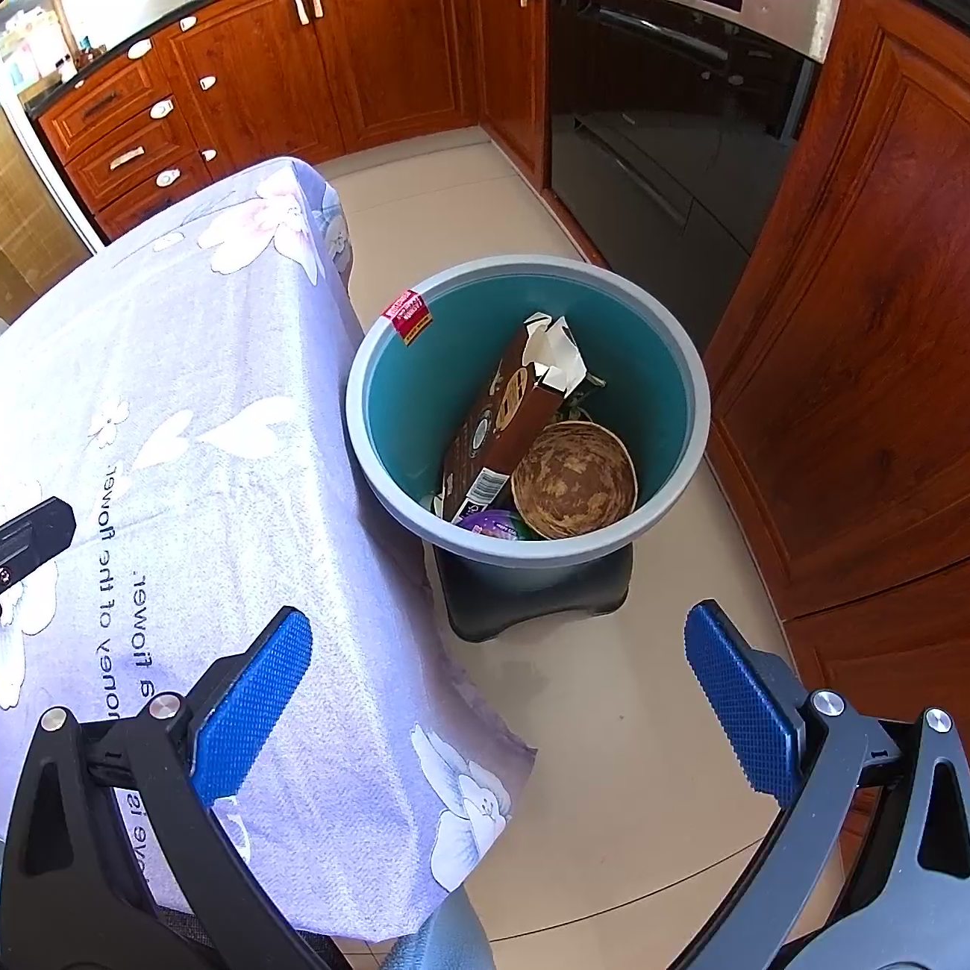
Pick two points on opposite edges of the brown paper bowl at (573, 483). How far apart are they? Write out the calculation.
True span ~ 10.1 cm
Edges: (514, 497), (630, 458)
Apparent span = sqrt((630 - 514)**2 + (497 - 458)**2) = 122 px
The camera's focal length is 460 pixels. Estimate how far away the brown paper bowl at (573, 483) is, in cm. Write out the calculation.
Depth = focal length * true span / apparent span = 460 * 10.1 / 122 = 38.1 cm
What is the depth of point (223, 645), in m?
0.17
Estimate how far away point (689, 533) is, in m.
0.68
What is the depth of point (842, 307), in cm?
30.6
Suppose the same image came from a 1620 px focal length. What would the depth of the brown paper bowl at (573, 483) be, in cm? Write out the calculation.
Depth = focal length * true span / apparent span = 1620 * 10.1 / 122 = 134.1 cm
